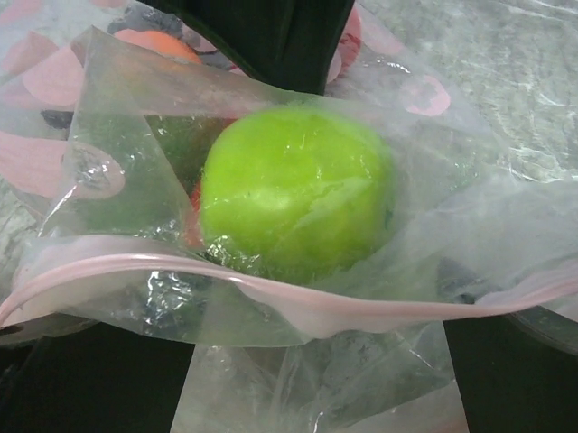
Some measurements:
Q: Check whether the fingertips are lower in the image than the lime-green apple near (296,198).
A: Yes.
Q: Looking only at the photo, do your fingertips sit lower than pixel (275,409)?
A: No.
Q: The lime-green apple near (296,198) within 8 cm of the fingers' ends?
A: Yes.
